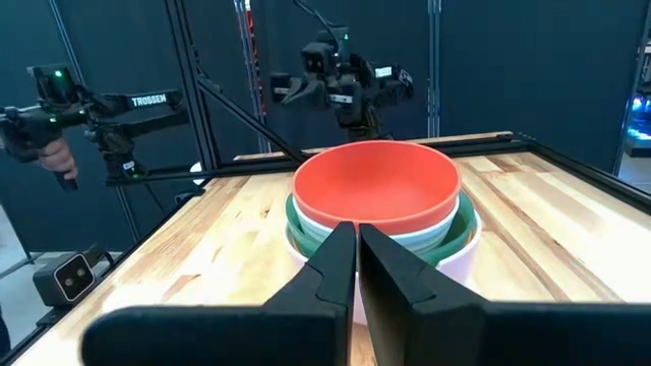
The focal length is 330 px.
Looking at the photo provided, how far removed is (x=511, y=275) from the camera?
353mm

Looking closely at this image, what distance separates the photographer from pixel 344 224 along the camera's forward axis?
0.101 metres

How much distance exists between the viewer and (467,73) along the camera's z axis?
4.227 ft

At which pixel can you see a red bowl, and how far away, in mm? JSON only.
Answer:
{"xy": [376, 181], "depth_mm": 341}

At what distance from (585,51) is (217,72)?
1421 millimetres

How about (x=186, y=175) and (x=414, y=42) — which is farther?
(x=414, y=42)

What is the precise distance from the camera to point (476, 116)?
4.409 ft

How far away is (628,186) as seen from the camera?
0.496 meters

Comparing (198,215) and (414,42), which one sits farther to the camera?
(414,42)

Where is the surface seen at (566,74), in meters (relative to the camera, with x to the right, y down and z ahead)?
(0.939, -0.424, 1.270)

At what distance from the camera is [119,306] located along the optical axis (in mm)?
377

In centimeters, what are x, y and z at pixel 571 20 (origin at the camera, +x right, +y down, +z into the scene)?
(91.3, -60.4, 120.9)

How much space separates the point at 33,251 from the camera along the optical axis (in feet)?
5.780

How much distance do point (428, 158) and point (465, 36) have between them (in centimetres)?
116.0

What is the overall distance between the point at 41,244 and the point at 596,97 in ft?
8.911

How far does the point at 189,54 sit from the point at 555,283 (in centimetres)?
71.6

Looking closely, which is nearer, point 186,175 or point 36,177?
point 186,175

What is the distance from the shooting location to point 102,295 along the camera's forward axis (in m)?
0.400
